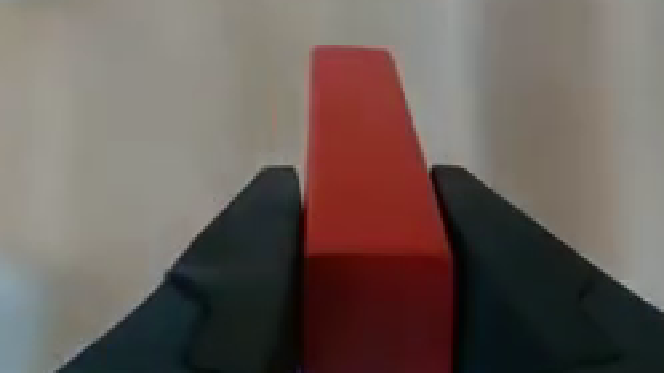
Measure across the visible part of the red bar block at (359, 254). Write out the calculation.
Real size: about 1.4 cm
Endpoints: (302, 254), (452, 254)
Size in the image = 452 - 302 = 150 px
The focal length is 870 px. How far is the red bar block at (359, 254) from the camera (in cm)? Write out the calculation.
Distance = focal length * real size / size in the image = 870 * 1.4 / 150 = 8.1 cm
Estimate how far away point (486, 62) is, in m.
0.276
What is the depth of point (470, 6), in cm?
28.0
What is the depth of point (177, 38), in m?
0.292
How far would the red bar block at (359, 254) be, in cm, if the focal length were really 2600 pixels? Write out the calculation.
Distance = focal length * real size / size in the image = 2600 * 1.4 / 150 = 24.3 cm
